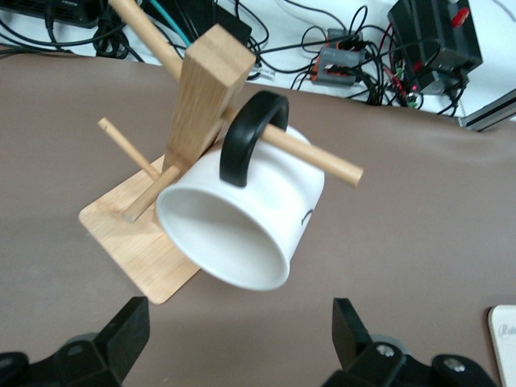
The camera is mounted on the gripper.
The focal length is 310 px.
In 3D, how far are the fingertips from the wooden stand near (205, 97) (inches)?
4.5 inches

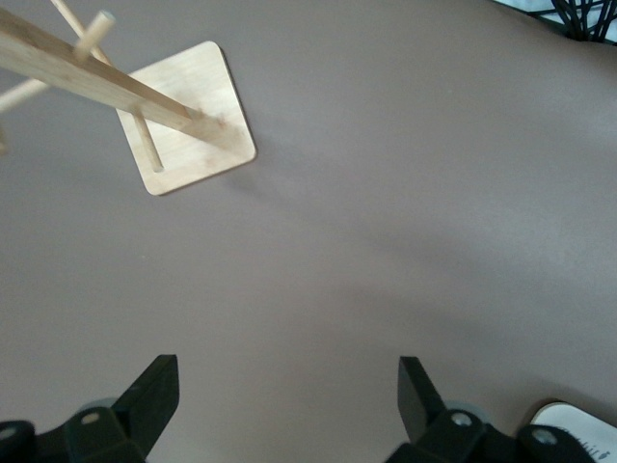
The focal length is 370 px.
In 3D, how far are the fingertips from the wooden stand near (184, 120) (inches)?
15.9 inches

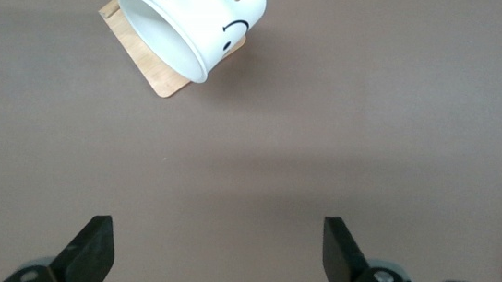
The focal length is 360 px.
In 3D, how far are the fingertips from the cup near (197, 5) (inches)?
6.3 inches

